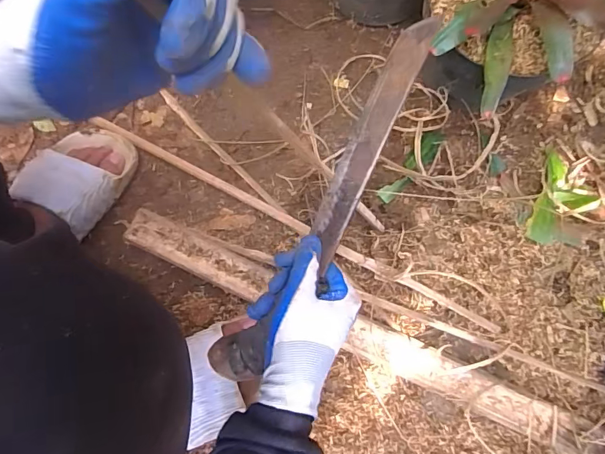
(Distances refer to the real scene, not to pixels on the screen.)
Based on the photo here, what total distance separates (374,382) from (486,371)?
5.63 inches

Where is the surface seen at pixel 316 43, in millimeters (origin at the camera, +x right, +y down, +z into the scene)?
(22, -292, 689)

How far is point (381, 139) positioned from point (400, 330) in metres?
0.28

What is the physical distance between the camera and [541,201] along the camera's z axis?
614 mm

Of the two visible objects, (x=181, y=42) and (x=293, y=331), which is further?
(x=293, y=331)

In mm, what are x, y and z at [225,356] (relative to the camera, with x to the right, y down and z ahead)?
(-76, 128, 428)

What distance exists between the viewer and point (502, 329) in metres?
0.57

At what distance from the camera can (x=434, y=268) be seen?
0.60 meters

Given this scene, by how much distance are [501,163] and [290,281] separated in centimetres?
41.5

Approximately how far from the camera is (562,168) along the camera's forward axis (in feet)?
2.08

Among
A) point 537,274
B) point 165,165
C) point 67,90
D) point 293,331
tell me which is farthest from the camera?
point 165,165

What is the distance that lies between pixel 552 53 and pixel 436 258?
28.1 centimetres

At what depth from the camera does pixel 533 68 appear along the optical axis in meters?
0.51

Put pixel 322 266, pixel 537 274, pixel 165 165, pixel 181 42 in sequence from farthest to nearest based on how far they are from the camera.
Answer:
pixel 165 165 → pixel 537 274 → pixel 322 266 → pixel 181 42

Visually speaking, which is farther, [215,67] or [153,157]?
[153,157]

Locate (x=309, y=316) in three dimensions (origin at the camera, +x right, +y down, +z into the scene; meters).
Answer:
(0.006, 0.076, 0.370)

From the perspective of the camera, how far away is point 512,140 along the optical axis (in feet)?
2.15

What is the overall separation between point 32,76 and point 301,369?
274 millimetres

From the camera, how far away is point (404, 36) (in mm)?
414

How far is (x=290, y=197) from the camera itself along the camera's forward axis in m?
0.63

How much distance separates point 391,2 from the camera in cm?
62.2

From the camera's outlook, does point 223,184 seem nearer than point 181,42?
No

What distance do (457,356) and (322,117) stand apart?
1.278 ft
